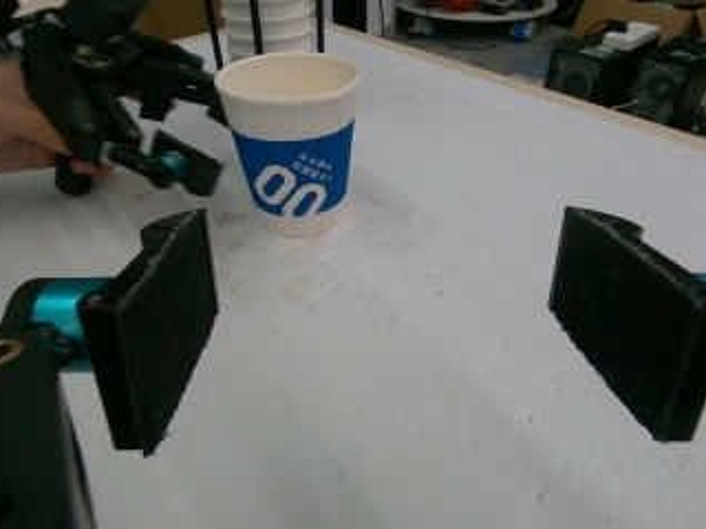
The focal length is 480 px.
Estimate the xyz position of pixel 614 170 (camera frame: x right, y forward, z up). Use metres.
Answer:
(0.194, 0.358, 0.070)

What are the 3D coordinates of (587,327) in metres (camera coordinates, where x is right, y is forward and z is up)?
(0.047, 0.097, -0.013)

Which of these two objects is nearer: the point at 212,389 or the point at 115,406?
the point at 115,406

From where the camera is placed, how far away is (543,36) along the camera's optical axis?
2854 millimetres

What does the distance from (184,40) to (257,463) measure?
595mm

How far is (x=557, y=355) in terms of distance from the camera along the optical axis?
0.23m

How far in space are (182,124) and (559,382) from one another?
0.37 metres

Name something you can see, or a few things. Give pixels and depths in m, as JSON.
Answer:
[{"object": "upright blue-banded paper cup", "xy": [292, 142], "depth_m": 0.251}, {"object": "white mat", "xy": [453, 364], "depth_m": 0.225}]

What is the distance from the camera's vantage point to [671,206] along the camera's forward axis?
1.058ft

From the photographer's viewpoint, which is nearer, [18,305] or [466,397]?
[18,305]

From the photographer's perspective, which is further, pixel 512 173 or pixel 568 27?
pixel 568 27

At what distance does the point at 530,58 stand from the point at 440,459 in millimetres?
2805

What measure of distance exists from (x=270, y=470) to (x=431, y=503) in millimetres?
63

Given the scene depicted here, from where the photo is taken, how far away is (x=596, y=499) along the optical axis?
17.8 cm

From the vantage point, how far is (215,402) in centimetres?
21.0

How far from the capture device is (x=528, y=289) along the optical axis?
0.862 ft

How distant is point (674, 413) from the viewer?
0.07 m

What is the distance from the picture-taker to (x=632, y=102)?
1564 mm
